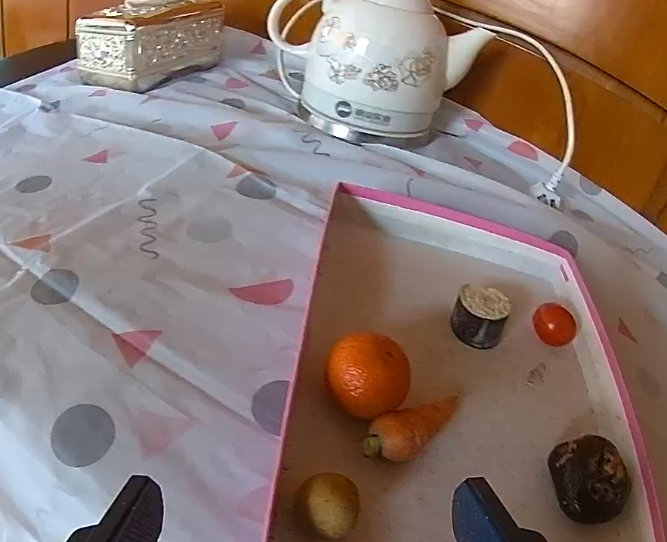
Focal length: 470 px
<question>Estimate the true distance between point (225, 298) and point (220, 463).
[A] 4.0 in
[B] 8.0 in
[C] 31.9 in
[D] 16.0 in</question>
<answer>A</answer>
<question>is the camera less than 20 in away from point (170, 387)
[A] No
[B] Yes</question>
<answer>B</answer>
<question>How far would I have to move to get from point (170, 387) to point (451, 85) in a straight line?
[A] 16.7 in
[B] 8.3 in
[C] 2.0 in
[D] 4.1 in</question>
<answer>A</answer>
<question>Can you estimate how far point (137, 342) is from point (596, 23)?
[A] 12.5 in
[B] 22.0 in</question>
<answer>B</answer>
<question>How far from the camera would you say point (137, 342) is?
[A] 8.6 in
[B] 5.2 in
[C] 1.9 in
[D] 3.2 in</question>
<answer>A</answer>
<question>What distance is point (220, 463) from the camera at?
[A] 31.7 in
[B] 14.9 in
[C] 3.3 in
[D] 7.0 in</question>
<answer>D</answer>
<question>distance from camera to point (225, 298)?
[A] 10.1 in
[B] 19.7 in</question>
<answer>A</answer>
